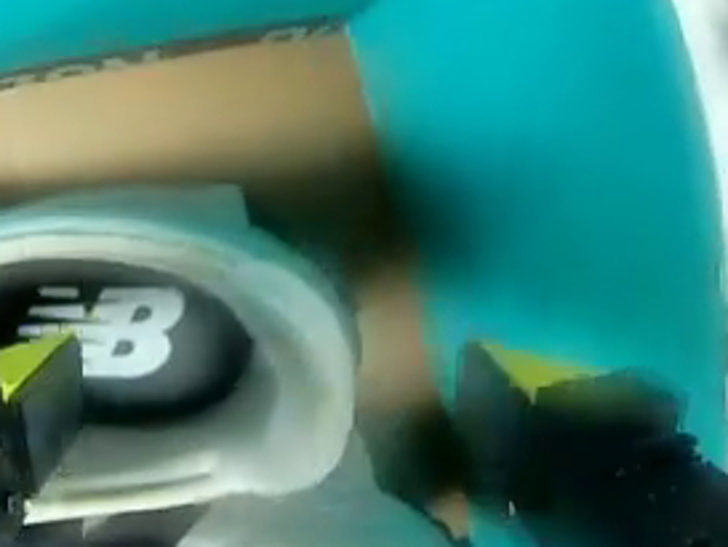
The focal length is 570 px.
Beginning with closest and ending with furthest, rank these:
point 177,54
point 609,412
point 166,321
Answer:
point 609,412, point 166,321, point 177,54

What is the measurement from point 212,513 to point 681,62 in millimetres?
174

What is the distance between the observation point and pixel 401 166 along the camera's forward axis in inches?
8.30

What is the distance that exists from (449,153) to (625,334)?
8.2cm

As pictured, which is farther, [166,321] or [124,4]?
[166,321]

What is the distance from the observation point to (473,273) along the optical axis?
0.19m

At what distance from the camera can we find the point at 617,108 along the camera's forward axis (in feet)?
0.36

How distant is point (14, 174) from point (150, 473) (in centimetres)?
12.0

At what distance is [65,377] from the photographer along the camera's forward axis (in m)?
0.10

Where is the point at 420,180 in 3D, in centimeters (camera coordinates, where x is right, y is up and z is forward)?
(2.0, 3.3, 20.2)

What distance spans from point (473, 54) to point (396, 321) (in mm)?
120

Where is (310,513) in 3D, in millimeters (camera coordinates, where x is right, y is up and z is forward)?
(-14, -79, 172)

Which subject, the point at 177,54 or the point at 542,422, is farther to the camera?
the point at 177,54

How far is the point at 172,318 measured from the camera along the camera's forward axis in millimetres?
164

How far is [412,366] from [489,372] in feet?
0.46

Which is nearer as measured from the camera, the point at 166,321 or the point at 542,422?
the point at 542,422

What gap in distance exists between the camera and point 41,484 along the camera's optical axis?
8.7cm

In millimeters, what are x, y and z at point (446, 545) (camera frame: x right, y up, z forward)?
(30, -94, 175)

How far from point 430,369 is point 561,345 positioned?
9.1 centimetres

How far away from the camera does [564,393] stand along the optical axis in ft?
0.28

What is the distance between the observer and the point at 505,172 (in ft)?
0.51

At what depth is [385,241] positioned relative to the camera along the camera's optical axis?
0.751 ft

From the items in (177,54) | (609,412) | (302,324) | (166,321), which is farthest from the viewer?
(177,54)
